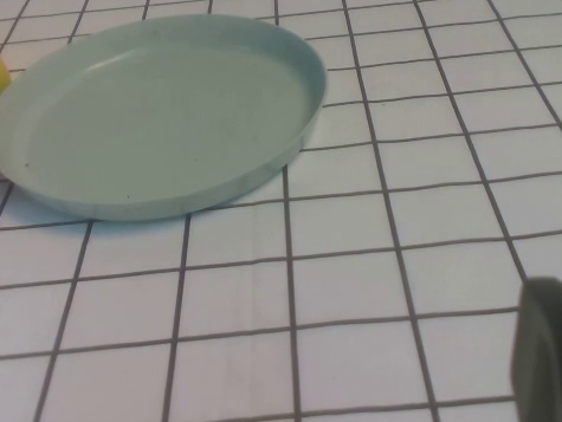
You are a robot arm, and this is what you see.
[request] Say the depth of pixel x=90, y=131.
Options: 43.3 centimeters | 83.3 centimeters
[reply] 43.3 centimeters
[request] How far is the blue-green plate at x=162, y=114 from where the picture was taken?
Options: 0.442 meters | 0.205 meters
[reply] 0.442 meters
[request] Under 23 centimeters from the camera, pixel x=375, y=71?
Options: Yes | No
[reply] No
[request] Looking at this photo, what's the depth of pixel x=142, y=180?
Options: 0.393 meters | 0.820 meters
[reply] 0.393 meters
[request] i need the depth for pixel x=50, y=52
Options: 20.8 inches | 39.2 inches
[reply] 20.8 inches
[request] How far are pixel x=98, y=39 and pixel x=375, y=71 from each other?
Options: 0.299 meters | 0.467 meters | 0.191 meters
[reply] 0.191 meters
